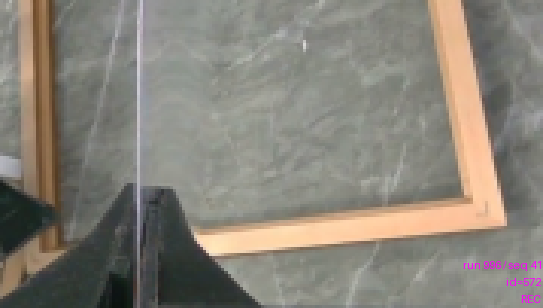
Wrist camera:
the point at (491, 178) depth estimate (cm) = 41.5
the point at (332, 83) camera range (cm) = 46.2
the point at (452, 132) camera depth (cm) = 44.0
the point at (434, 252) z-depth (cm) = 43.3
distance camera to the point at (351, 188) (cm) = 44.9
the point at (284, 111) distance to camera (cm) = 46.7
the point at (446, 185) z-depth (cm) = 43.7
